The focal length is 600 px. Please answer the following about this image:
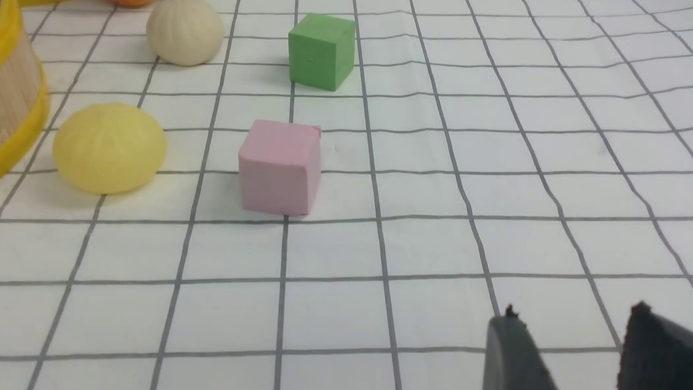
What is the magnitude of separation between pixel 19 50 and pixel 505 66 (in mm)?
306

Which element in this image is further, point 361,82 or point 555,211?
point 361,82

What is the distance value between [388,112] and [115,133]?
0.543ft

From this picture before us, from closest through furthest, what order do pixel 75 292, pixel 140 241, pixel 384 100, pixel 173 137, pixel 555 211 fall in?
pixel 75 292
pixel 140 241
pixel 555 211
pixel 173 137
pixel 384 100

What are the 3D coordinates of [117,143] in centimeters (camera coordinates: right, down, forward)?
(-11.3, -2.5, 29.4)

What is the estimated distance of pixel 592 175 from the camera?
335mm

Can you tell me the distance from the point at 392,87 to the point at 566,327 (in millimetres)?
204

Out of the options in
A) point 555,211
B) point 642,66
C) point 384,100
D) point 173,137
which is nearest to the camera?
point 555,211

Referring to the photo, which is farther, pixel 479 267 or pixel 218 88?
pixel 218 88

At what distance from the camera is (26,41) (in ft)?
1.141

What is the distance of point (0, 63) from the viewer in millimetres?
310

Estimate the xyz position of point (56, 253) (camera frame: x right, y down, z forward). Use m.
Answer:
(-0.138, 0.028, 0.282)

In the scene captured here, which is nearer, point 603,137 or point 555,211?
point 555,211

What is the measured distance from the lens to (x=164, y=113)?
0.372m

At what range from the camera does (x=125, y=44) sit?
434mm

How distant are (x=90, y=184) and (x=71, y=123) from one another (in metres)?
0.031

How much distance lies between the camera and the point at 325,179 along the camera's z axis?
328 mm

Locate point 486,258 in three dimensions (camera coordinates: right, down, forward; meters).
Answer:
(0.067, 0.031, 0.286)

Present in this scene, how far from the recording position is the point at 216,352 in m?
0.243

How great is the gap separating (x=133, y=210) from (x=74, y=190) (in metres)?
0.037

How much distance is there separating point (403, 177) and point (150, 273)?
142 mm

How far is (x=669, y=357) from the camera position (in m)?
0.092

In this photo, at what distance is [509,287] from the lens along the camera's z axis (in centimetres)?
27.3
